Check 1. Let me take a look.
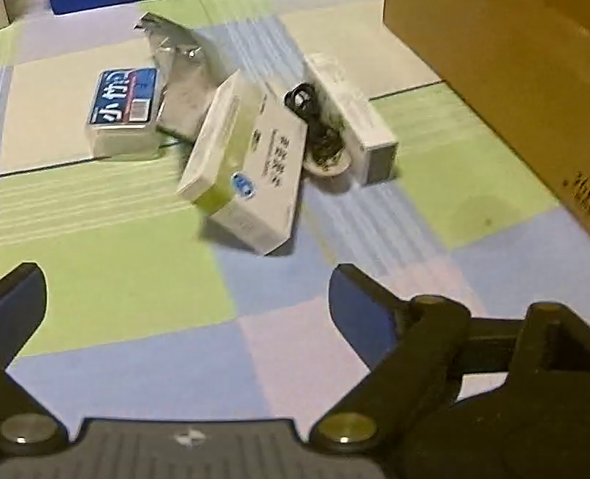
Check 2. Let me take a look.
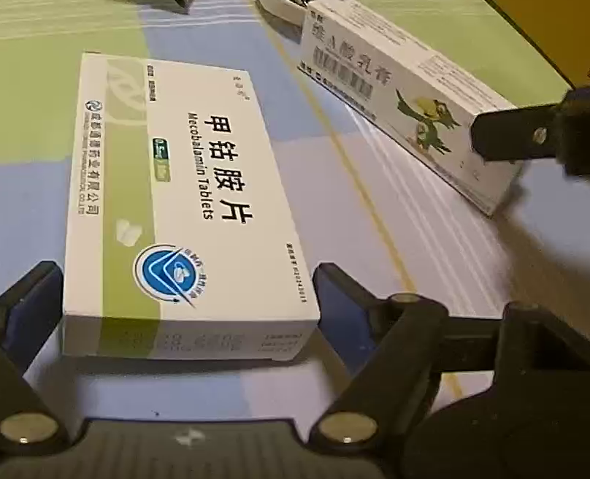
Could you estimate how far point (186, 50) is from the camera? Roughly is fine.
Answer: It's 26 centimeters away.
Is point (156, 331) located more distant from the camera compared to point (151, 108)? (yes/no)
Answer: no
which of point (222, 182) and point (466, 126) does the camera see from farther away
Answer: Point (466, 126) is the farther one.
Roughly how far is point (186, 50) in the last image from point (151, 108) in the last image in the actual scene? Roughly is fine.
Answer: Close to 10 centimeters.
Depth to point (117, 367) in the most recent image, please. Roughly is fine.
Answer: That's 16 centimeters.
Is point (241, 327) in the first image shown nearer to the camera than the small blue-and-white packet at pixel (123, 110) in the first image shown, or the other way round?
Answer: Point (241, 327) in the first image shown sits closer.
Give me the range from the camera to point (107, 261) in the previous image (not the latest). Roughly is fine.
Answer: That's 33 centimeters.
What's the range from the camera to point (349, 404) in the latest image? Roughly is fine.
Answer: I'd estimate 7 centimeters.
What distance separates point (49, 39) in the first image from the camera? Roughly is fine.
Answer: The camera is 51 centimeters from point (49, 39) in the first image.
